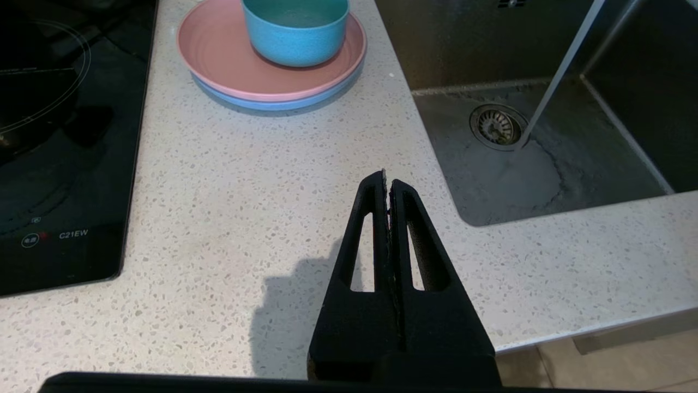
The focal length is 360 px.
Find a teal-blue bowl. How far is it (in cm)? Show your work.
Position in the image: (304, 40)
Edges: (248, 33), (344, 33)
Apparent size = 344 - 248 = 96 px
True size ≈ 9.4 cm
Distance = focal length * true size / apparent size = 360 * 9.4 / 96 = 35.2 cm
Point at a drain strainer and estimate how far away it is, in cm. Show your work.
Position in the image: (498, 123)
Edges: (471, 114), (520, 136)
Apparent size = sqrt((520 - 471)^2 + (136 - 114)^2) = 54 px
True size ≈ 9.6 cm
Distance = focal length * true size / apparent size = 360 * 9.6 / 54 = 64.0 cm
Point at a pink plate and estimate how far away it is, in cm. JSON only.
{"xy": [221, 58], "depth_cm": 35.9}
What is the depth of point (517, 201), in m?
0.57
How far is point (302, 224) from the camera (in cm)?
27.6
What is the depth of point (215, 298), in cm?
24.3
